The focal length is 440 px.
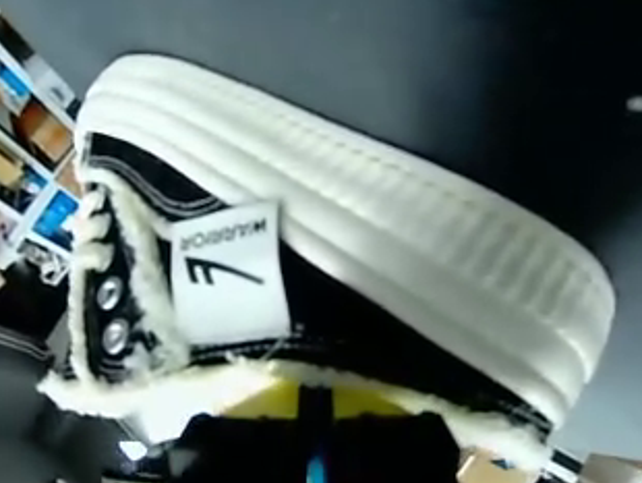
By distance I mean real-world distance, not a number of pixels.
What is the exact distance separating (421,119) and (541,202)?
0.031m

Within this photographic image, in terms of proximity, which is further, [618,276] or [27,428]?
[27,428]

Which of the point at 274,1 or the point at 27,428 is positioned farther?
the point at 27,428

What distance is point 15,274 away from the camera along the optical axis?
317.9 centimetres

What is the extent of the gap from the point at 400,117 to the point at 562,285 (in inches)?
2.08

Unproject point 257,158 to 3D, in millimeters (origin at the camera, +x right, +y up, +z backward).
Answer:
(-18, 23, -121)

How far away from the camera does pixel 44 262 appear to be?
3.026 meters

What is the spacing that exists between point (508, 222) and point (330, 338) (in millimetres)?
49

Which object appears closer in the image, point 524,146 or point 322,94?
point 524,146

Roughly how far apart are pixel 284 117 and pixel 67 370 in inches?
4.50

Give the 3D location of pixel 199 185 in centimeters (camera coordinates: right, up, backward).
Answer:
(-3.7, 1.7, -12.7)

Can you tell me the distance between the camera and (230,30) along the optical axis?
101 millimetres

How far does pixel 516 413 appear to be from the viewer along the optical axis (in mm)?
86

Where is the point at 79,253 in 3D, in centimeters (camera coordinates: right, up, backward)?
(-9.4, -0.6, -15.1)

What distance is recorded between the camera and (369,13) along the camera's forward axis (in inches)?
2.63

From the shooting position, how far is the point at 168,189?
135 millimetres

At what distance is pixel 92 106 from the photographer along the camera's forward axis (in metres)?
0.171

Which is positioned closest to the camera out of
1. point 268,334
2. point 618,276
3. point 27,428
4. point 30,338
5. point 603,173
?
point 603,173

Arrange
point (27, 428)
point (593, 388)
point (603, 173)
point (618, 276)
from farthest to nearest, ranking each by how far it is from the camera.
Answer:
1. point (27, 428)
2. point (593, 388)
3. point (618, 276)
4. point (603, 173)

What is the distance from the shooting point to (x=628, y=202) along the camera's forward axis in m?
0.064

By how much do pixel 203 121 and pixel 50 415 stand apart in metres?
4.537

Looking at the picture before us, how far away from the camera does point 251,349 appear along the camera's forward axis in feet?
0.349

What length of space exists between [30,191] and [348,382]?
3.111 metres
